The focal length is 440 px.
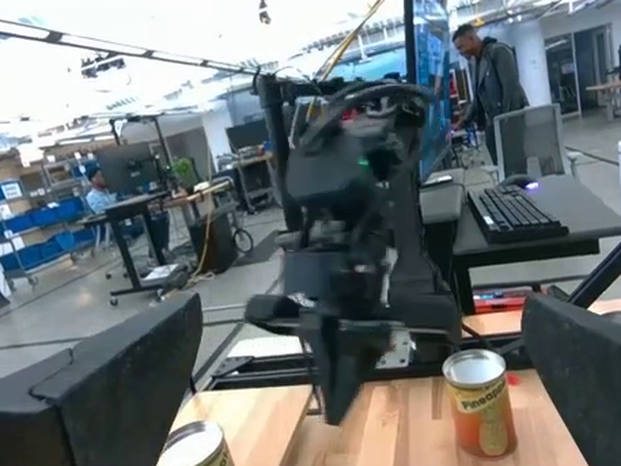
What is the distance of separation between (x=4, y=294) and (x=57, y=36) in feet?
10.209

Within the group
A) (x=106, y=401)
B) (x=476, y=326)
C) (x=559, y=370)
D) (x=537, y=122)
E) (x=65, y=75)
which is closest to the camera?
(x=106, y=401)

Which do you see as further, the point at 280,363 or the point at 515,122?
the point at 515,122

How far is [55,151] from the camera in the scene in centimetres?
512.8

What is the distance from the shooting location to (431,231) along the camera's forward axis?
98.3 cm

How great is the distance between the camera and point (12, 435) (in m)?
0.052

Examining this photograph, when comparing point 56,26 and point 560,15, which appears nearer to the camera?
point 56,26

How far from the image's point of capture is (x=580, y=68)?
447.4cm

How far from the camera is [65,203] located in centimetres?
523.5

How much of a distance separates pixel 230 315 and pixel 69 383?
11.366 ft

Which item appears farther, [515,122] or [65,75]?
[65,75]

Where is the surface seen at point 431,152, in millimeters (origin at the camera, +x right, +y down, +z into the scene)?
(272, -180, 981)

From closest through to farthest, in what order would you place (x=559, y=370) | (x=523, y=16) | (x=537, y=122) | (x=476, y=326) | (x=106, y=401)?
(x=106, y=401) < (x=559, y=370) < (x=476, y=326) < (x=537, y=122) < (x=523, y=16)

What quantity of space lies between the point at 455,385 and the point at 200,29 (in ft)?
15.524

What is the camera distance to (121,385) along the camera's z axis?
7.3 centimetres

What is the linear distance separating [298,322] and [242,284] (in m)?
3.732

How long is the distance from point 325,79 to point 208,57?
3.855 metres

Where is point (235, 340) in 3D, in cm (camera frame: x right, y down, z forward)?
(-50.8, 73.5, 302.3)

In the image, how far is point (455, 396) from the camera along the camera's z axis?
0.473m

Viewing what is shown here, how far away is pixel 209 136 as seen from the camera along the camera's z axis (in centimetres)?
524.3

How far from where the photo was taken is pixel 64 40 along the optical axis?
3568 mm

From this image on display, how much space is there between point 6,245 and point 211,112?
2772 millimetres

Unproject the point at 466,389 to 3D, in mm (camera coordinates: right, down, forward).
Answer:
(167, 166, 460)
